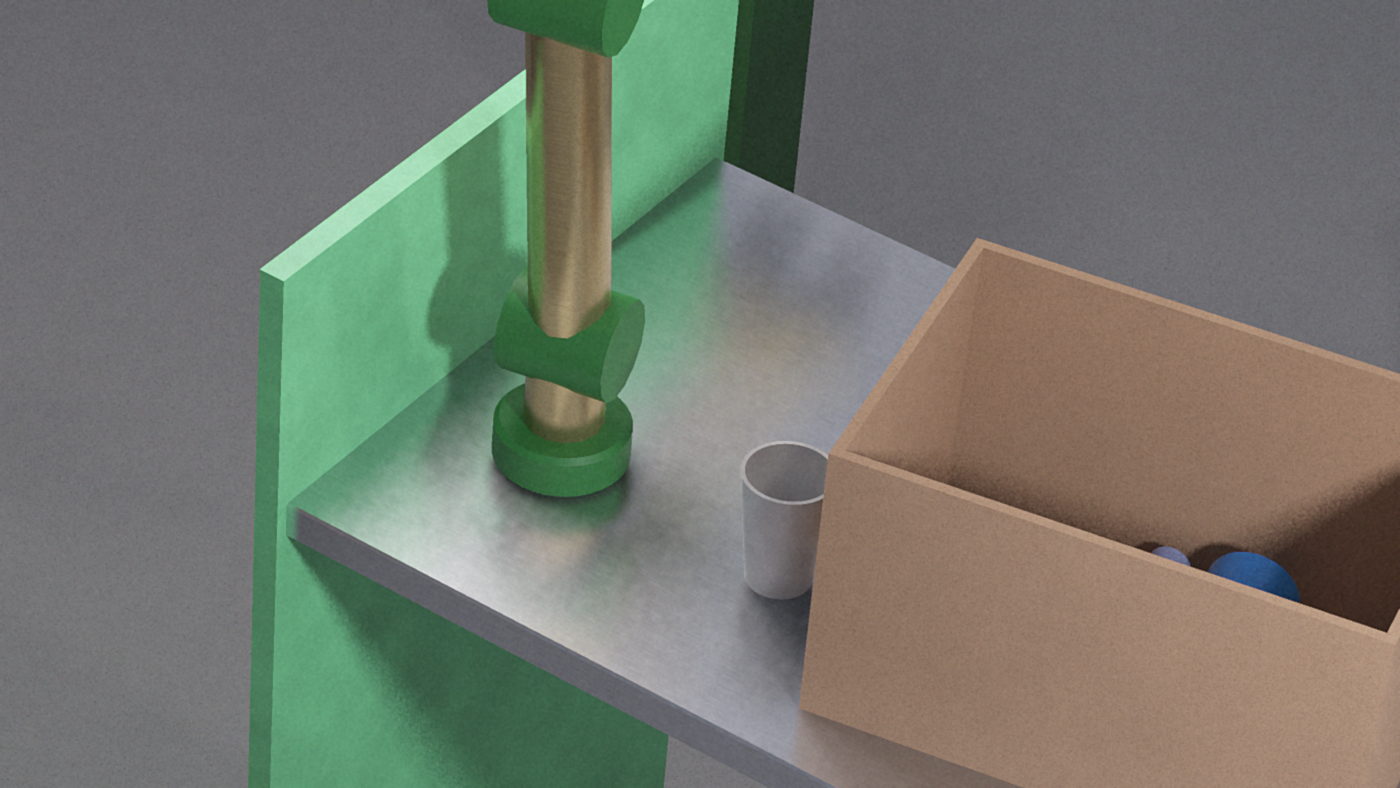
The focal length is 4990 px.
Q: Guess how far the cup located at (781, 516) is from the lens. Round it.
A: approx. 334 centimetres
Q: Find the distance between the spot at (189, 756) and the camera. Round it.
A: approx. 458 centimetres
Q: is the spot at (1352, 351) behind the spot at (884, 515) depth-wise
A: yes
